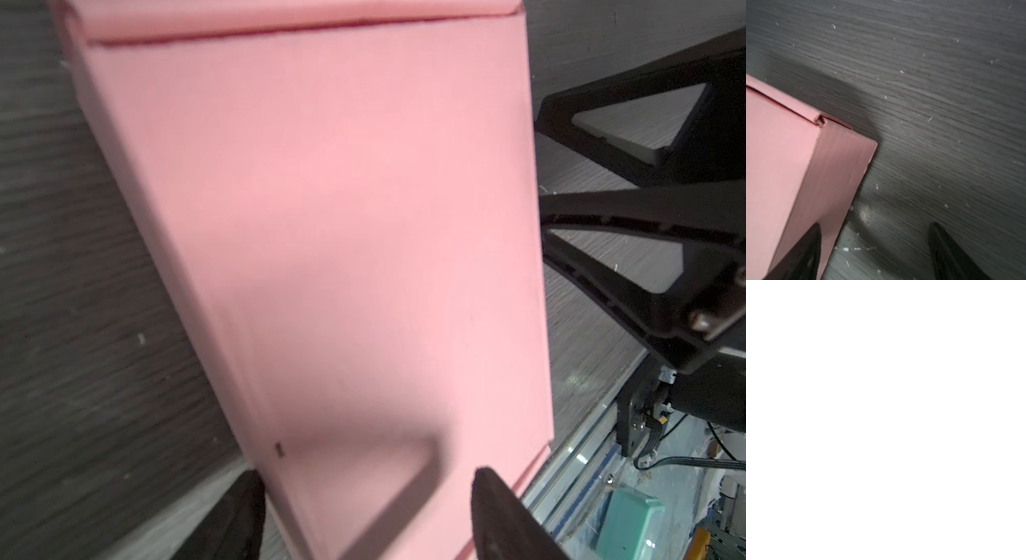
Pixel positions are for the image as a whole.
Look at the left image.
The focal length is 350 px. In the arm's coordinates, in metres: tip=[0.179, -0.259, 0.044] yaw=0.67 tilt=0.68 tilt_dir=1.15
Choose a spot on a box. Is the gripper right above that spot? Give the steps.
Box: pixel (340, 237)
Spot straight below the gripper: (362, 492)
Offset right in the picture ≈ -0.011 m
Offset up in the picture ≈ 0.064 m
Picture right, in the arm's axes = (cos(yaw), sin(yaw)) = (cos(0.67), sin(0.67)) = (0.784, 0.621)
Picture up, in the arm's axes = (-sin(yaw), cos(yaw)) = (-0.621, 0.784)
Move = offset right × picture right + offset up × picture up = -0.011 × (0.784, 0.621) + 0.064 × (-0.621, 0.784) = (-0.048, 0.043) m
Goal = tip + move = (0.179, -0.259) + (-0.048, 0.043) = (0.131, -0.216) m
Length of the move = √((-0.048)² + 0.043²) = 0.064 m
Lined up (within 0.02 m)? 0.064 ≥ 0.02, so no
